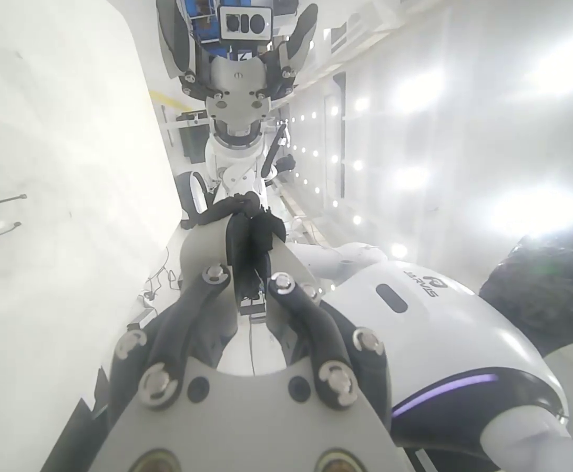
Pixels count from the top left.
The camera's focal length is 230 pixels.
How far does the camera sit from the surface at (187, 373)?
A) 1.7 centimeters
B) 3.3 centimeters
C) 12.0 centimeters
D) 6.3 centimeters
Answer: D)
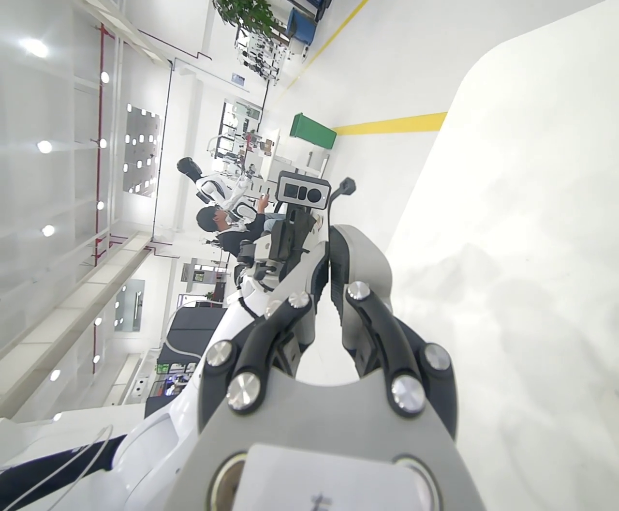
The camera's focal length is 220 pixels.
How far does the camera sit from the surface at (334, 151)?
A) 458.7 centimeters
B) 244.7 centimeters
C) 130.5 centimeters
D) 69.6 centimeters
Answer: B)
